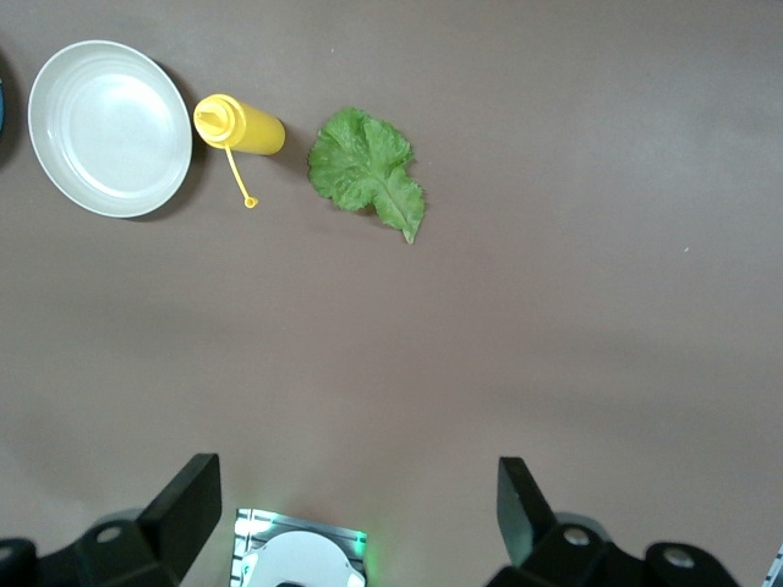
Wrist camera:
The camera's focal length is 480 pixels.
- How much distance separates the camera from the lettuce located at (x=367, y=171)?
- 559 millimetres, roughly.
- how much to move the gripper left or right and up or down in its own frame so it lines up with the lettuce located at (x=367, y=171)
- Shift 17 millimetres to the left and 159 millimetres up.
